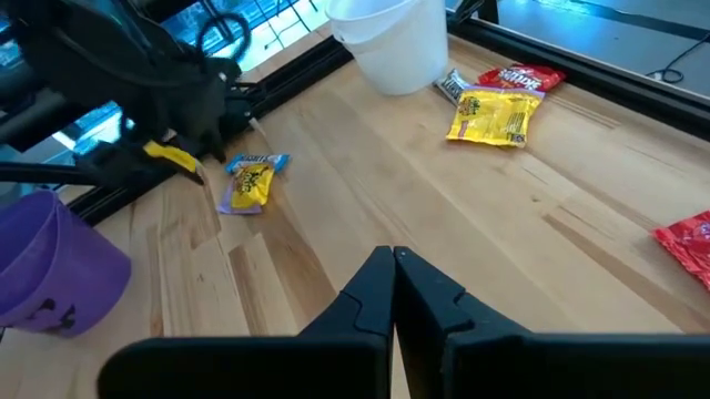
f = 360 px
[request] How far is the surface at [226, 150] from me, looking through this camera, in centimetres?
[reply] 54.2 centimetres
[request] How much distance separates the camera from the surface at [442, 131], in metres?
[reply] 0.401 metres
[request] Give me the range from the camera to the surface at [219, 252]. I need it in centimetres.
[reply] 41.1 centimetres
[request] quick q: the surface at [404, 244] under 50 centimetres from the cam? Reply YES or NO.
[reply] YES
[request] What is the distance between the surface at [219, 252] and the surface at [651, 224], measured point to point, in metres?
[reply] 0.407 metres
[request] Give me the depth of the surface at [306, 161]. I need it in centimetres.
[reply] 45.6 centimetres
